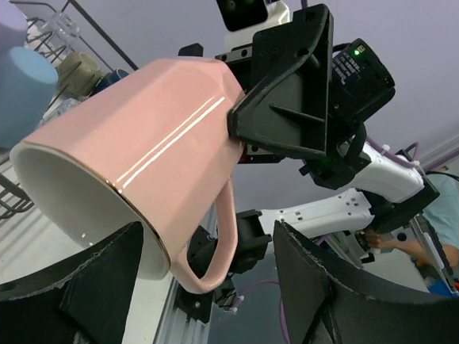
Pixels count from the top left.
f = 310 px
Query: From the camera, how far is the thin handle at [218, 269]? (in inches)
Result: The camera is 6.9 inches from the thin handle at [218, 269].
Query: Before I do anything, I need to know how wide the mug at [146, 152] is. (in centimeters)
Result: My estimate is 10.3 centimeters.
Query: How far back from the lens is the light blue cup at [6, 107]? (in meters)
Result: That's 0.339 meters.
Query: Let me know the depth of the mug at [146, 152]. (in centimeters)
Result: Estimated at 11.4 centimeters.
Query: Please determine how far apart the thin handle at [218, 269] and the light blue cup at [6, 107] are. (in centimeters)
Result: Around 31.9 centimeters.
